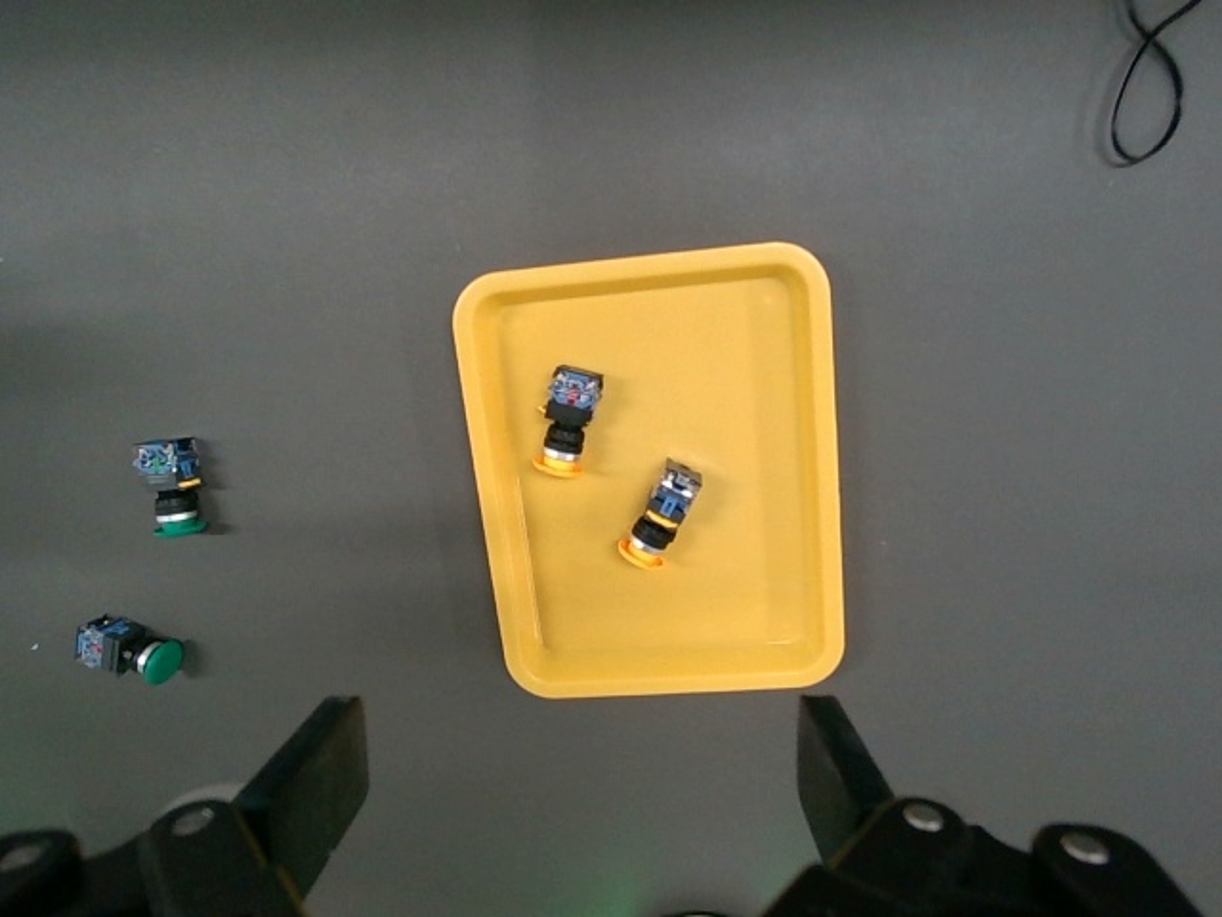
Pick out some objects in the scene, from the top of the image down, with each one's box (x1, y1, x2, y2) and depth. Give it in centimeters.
1. yellow tray: [454, 243, 844, 697], 54.4 cm
2. small toy robot: [533, 365, 603, 478], 52.8 cm
3. small toy robot: [132, 437, 208, 539], 58.6 cm
4. small toy robot: [619, 458, 703, 569], 53.9 cm
5. small toy robot: [74, 615, 183, 686], 63.0 cm

